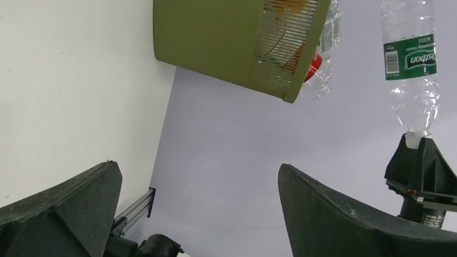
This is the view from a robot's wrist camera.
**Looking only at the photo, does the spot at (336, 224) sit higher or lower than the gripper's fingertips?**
Lower.

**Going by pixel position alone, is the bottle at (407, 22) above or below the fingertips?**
Above.

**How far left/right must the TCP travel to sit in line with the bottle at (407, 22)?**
28.4 cm right.

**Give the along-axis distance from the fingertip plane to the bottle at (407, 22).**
30.8 cm.

